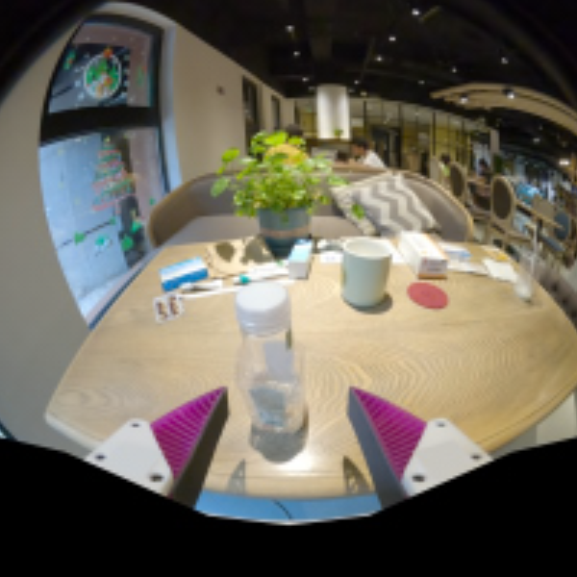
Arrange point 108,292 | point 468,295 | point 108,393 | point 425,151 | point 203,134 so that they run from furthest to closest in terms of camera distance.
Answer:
point 425,151 > point 203,134 > point 108,292 > point 468,295 > point 108,393

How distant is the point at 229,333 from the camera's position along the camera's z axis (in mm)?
383

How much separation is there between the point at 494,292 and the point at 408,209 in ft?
3.073

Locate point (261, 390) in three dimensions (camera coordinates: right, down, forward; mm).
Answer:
(-23, 84, 195)

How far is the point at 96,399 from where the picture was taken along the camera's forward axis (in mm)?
258

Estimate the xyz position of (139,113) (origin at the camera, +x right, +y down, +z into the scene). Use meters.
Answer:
(-0.977, -1.165, 1.116)

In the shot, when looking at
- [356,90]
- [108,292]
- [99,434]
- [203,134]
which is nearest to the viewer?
[99,434]

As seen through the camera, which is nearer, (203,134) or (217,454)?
(217,454)

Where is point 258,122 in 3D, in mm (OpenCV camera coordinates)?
(-542, -2985, 3792)

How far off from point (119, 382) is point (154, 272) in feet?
1.173

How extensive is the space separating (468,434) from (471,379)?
0.092m

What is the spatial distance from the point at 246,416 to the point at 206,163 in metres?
2.336

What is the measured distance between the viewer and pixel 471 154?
4.682 m

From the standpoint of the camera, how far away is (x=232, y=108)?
8.270 ft

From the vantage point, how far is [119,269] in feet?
3.970

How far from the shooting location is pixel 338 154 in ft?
12.167

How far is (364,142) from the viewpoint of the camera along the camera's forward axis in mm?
2656

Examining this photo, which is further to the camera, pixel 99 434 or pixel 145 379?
pixel 145 379

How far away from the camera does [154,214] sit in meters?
1.195

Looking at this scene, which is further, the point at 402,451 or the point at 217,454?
the point at 217,454

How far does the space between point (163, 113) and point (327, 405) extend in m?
2.039

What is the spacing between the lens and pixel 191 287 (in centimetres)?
49.2
